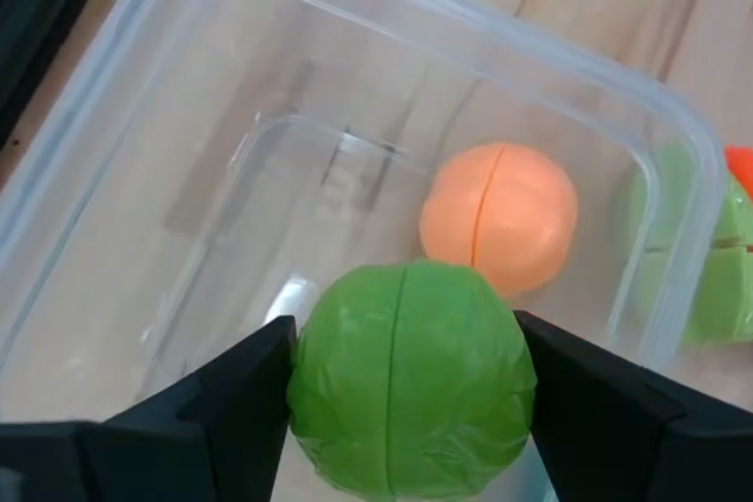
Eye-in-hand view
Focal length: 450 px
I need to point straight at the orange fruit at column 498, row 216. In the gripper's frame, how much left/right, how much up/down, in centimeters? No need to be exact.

It's 3cm right and 2cm up in the gripper's frame.

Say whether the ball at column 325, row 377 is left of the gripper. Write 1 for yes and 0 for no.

1

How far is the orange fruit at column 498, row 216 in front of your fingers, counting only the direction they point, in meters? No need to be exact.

Approx. 0.03m.

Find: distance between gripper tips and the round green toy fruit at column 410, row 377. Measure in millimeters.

Estimated at 34mm.

